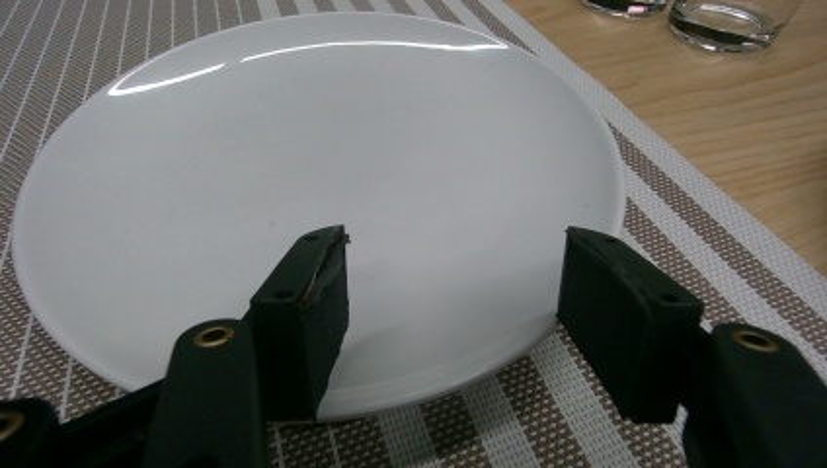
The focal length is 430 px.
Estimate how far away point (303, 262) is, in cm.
8.0
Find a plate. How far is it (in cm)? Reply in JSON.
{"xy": [315, 186], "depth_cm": 15.6}
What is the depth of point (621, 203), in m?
0.133
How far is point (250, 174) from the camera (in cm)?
15.9
